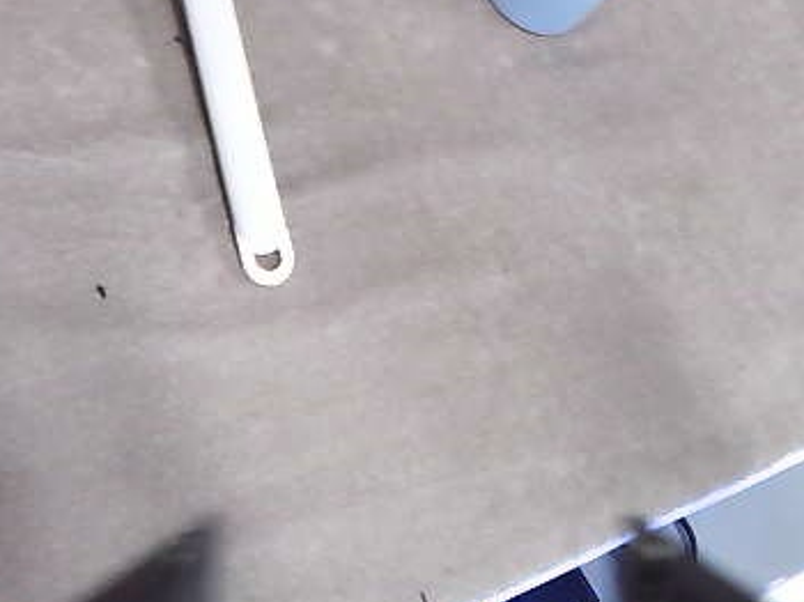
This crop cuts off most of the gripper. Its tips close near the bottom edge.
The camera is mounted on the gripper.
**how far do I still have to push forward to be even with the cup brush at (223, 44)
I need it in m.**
About 0.315 meters.

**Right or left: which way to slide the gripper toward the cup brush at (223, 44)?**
Left.

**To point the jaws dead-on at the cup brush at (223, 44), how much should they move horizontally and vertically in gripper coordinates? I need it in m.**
Left: 0.077 meters / up: 0.038 meters.

